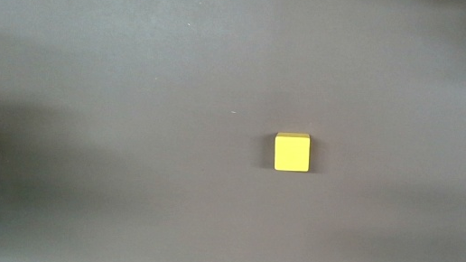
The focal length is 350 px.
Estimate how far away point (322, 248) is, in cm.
59.5
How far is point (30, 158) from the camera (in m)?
0.597
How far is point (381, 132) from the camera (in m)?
0.538
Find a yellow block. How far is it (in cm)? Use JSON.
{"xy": [292, 146], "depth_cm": 51.4}
